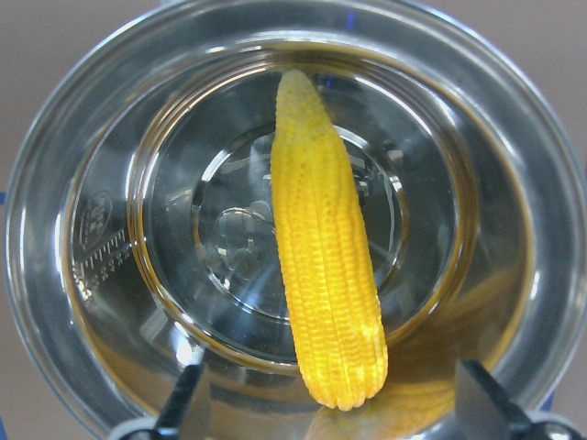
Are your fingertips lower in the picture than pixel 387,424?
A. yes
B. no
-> B. no
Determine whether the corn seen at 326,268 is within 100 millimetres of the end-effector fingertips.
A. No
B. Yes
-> B. Yes
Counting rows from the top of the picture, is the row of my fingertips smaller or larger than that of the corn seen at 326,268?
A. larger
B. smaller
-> A. larger
